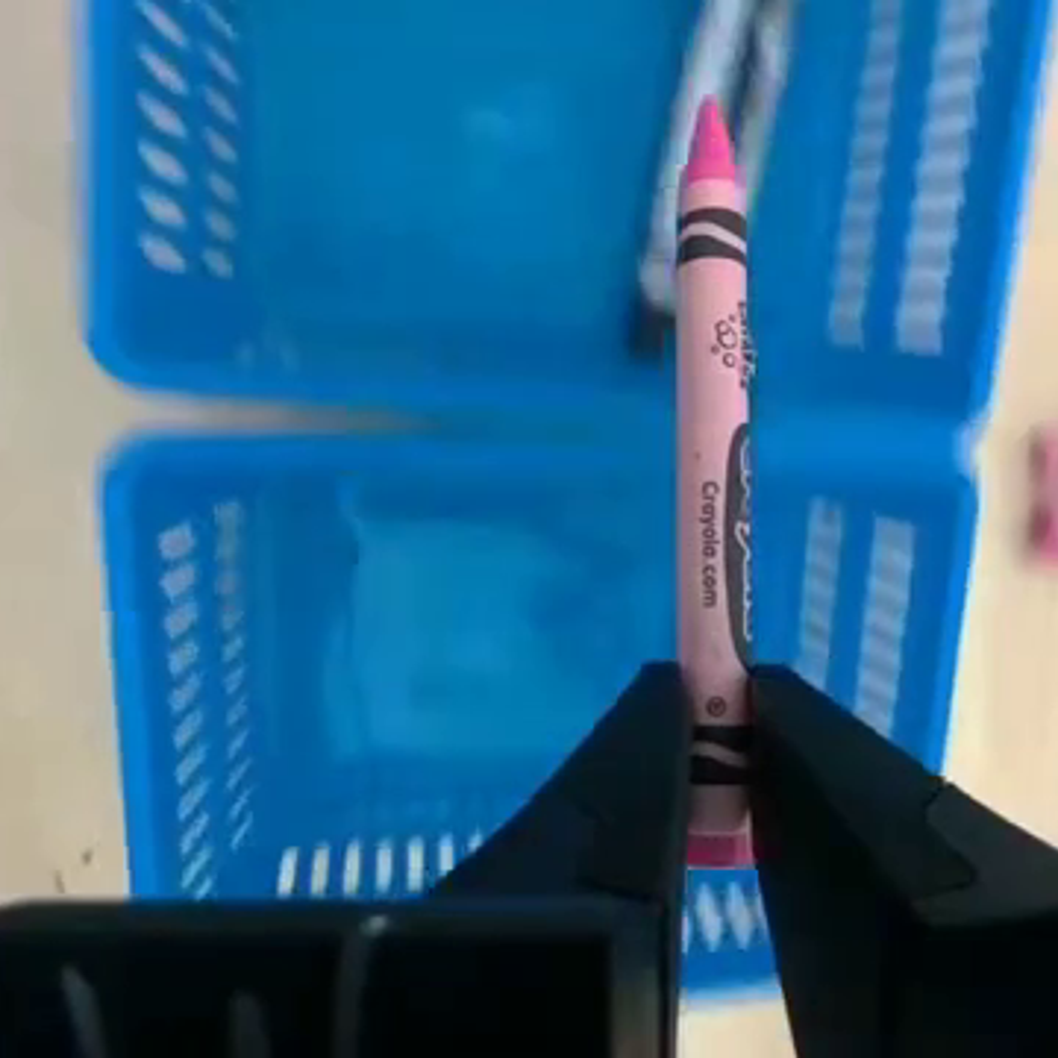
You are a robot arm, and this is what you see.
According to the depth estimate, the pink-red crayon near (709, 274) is 4 inches from the camera.
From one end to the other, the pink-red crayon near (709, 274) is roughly 4 inches.
